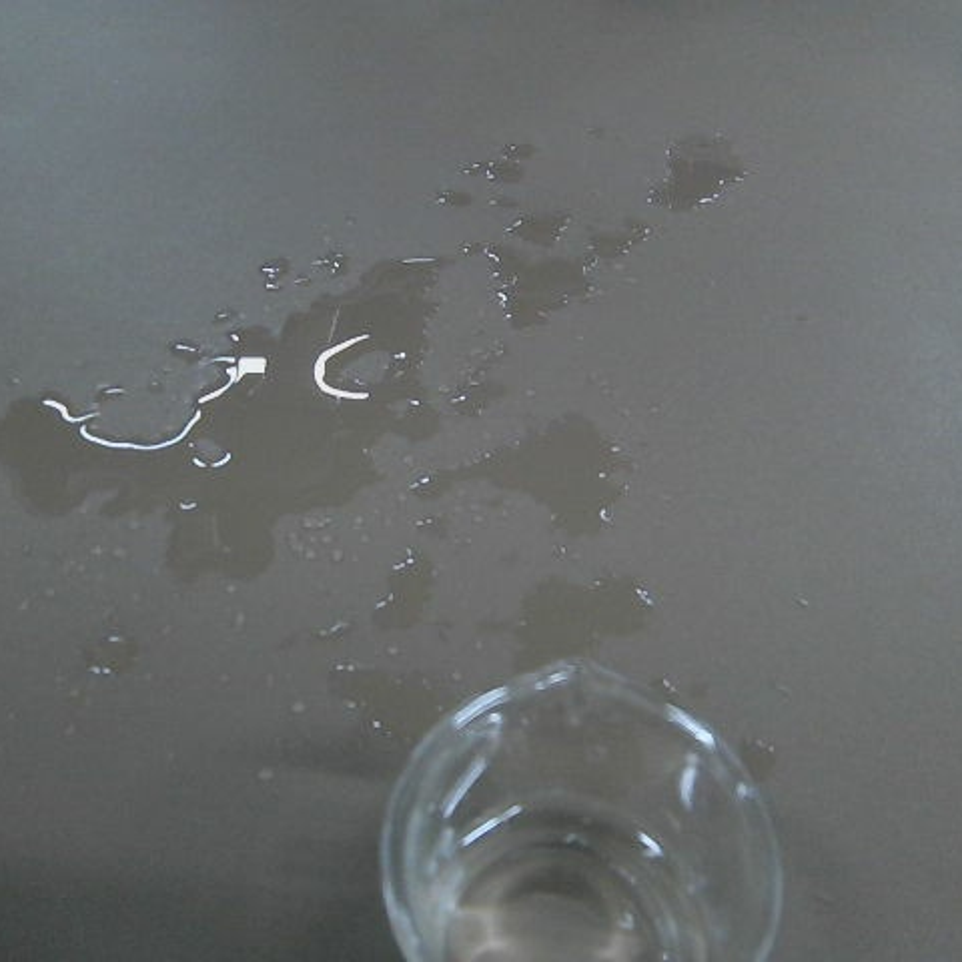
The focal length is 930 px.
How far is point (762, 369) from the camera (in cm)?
28.0
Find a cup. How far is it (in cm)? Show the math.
Position in the image: (572, 820)
Edges: (387, 810), (766, 810)
Size in the image = 766 - 387 = 379 px
True size: about 7.5 cm
Depth = focal length * true size / size in the image = 930 * 7.5 / 379 = 18.4 cm
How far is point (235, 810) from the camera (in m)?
0.18
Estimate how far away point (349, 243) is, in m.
0.32
